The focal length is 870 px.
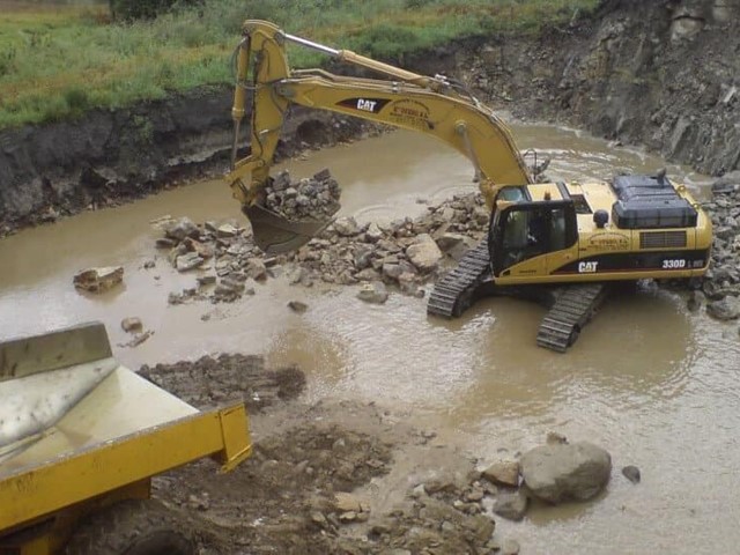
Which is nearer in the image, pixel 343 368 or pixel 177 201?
pixel 343 368

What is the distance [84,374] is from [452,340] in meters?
5.64

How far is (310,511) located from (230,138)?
1271 centimetres

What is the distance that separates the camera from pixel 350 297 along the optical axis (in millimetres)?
12805

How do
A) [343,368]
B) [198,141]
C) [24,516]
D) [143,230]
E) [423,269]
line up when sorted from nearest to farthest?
[24,516] → [343,368] → [423,269] → [143,230] → [198,141]

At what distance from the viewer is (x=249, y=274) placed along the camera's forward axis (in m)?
13.4

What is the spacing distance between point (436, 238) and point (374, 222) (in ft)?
5.35

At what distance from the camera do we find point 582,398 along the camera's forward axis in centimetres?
1037

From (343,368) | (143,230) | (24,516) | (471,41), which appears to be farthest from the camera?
(471,41)

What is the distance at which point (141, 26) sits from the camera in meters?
24.5

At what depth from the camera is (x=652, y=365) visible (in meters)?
11.0

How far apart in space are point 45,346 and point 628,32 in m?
18.6

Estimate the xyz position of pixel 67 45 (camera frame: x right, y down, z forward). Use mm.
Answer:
(-7437, -5702, 21391)

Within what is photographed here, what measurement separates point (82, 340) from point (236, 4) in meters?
20.0

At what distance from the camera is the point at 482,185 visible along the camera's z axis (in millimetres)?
12242

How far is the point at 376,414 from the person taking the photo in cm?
1006

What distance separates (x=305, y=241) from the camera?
40.7 ft

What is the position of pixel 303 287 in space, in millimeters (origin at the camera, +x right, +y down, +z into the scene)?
(-1001, 148, 13094)

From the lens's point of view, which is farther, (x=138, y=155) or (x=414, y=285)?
(x=138, y=155)

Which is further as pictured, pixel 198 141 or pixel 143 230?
pixel 198 141

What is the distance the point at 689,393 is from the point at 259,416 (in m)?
5.13

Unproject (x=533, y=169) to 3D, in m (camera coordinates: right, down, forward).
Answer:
(2.88, -1.90, 15.29)

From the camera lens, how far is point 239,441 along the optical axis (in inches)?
250
